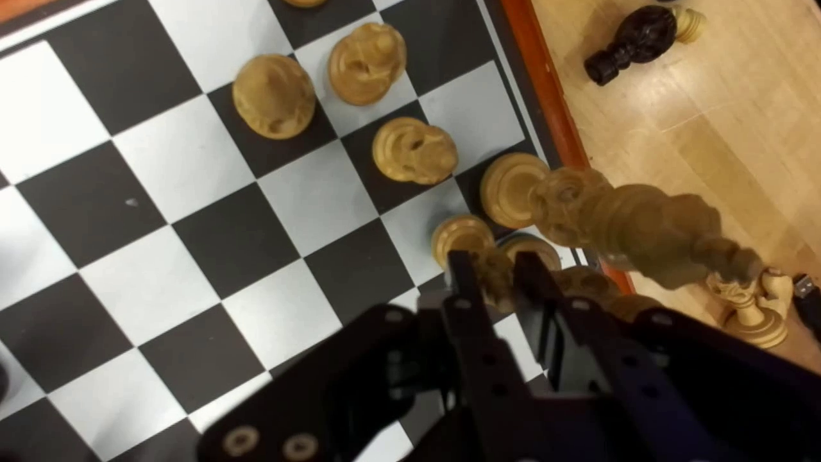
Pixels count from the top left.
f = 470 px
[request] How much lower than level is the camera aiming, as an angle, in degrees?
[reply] 72 degrees
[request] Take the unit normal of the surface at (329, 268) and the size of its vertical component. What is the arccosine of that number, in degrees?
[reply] 0 degrees
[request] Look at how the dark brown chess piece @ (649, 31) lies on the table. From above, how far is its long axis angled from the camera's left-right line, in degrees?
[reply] 24 degrees
